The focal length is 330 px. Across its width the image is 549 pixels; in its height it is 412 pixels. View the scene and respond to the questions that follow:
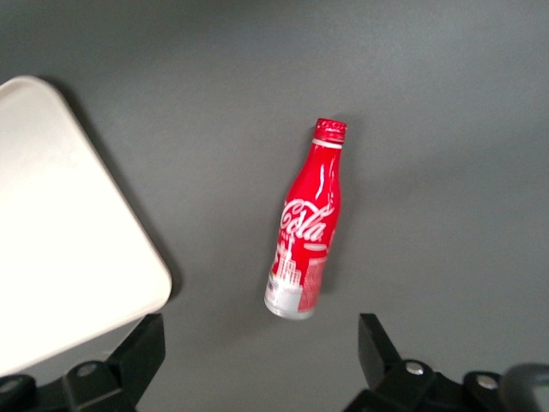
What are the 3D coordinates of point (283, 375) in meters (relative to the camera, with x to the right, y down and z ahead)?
(0.006, 0.195, 0.379)

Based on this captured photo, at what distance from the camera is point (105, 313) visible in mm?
367

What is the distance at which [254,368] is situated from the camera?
1.241ft

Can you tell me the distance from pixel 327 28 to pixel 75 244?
0.333 metres

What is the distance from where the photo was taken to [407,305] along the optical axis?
1.148 ft

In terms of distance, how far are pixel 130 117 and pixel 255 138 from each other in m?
0.123

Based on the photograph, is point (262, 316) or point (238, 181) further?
point (262, 316)

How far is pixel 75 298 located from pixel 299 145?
298 millimetres

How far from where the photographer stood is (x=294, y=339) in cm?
36.7

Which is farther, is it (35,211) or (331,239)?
(35,211)

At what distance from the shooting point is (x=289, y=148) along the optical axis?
0.317 m

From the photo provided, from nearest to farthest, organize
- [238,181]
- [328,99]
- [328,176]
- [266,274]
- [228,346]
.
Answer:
[328,176] < [328,99] < [238,181] < [266,274] < [228,346]

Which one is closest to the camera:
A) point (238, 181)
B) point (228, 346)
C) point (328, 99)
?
point (328, 99)

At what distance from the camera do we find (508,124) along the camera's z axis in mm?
302

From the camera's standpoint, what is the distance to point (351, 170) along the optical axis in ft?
1.048

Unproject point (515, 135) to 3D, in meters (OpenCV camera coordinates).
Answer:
(0.220, -0.066, 0.304)

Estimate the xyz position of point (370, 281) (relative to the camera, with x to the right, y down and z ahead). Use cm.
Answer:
(9.6, 7.8, 34.5)

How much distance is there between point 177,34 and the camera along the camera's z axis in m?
0.298

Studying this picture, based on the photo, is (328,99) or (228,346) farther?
(228,346)

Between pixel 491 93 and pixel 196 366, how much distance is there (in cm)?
41.6

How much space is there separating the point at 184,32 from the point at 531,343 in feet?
1.558

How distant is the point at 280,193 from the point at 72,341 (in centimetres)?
29.8

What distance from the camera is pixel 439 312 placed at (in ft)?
1.149
